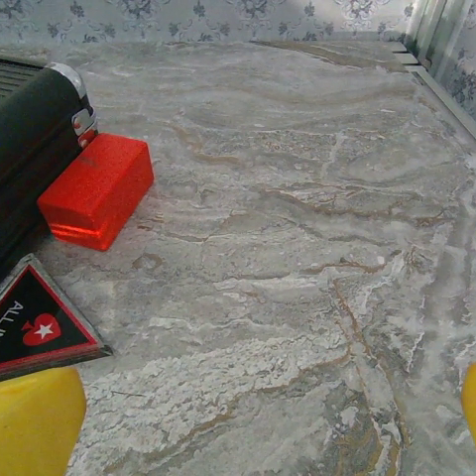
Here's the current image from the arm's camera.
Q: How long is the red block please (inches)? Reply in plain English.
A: Maybe 2.6 in.
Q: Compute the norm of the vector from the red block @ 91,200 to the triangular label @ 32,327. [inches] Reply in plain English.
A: Roughly 2.5 in in a straight line.
